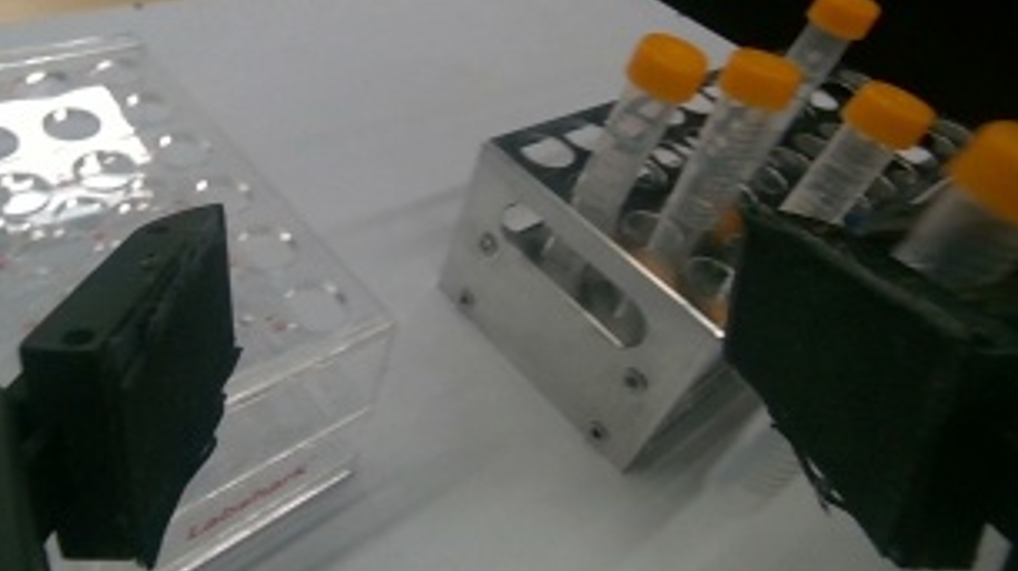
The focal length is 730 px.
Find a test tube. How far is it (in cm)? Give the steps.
Position in the image: (886, 115)
Edges: (833, 137), (877, 178)
Span in pixels = sqrt((877 - 833)^2 + (178 - 137)^2) = 60 px
Real span: about 1.8 cm
Depth = focal length * real span / span in pixels = 730 * 1.8 / 60 = 21.9 cm
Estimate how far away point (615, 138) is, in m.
0.221
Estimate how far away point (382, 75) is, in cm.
41.9
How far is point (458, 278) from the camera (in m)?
0.285
